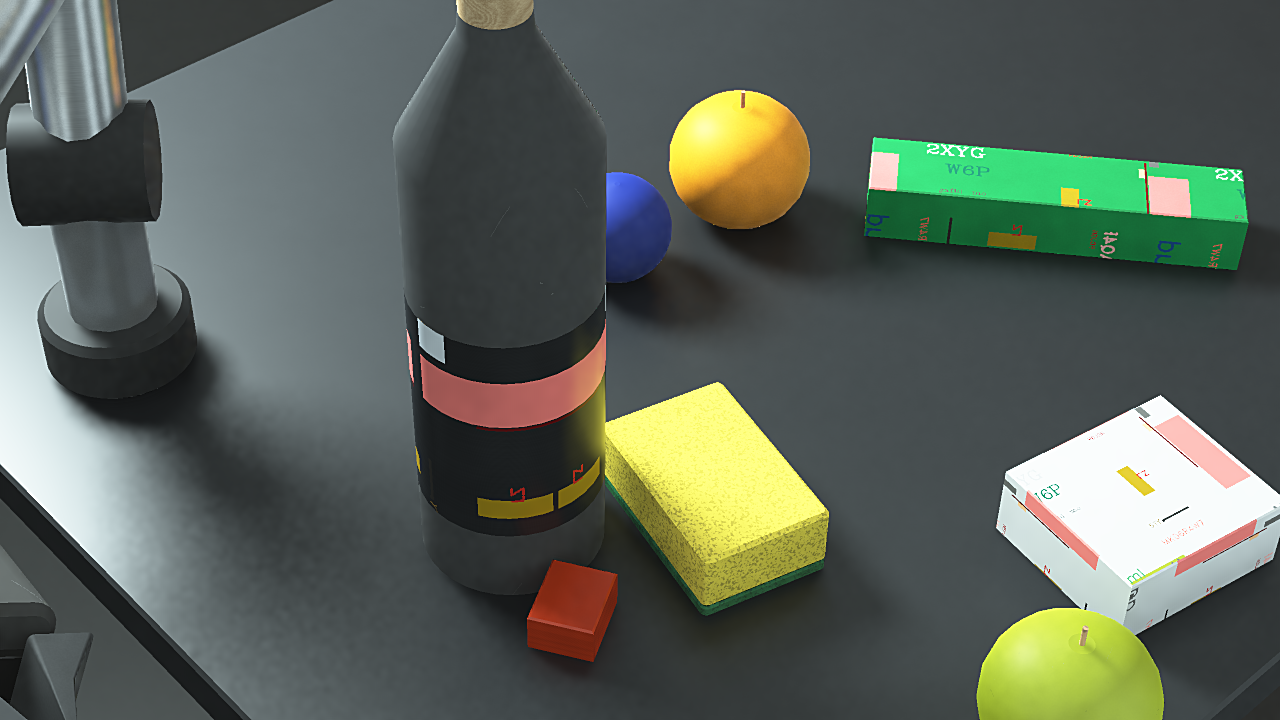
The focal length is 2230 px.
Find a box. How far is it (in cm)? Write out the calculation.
Position in the image: (1056, 203)
Edges: (868, 186), (1248, 220)
Apparent size = √((1248 − 868)² + (220 − 186)²) = 382 px
Physical size ≈ 20.5 cm
Distance = focal length × physical size ÷ apparent size = 2230 × 20.5 ÷ 382 = 119.7 cm
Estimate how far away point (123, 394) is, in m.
1.130
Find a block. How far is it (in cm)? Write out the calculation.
Position in the image: (572, 610)
Edges: (561, 654), (582, 566)
Apparent size = √((582 − 561)² + (654 − 566)²) = 90 px
Physical size ≈ 4.2 cm
Distance = focal length × physical size ÷ apparent size = 2230 × 4.2 ÷ 90 = 104.1 cm
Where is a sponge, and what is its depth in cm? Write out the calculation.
Position in the image: (714, 498)
Edges: (649, 407), (780, 584)
Apparent size = √((780 − 649)² + (584 − 407)²) = 220 px
Physical size ≈ 10.9 cm
Distance = focal length × physical size ÷ apparent size = 2230 × 10.9 ÷ 220 = 110.5 cm
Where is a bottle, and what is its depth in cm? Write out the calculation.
Position in the image: (505, 302)
Edges: (404, 297), (605, 297)
Apparent size = 605 − 404 = 201 px
Physical size ≈ 8.6 cm
Distance = focal length × physical size ÷ apparent size = 2230 × 8.6 ÷ 201 = 95.4 cm
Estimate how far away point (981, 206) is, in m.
1.217
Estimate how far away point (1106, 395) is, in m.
1.148
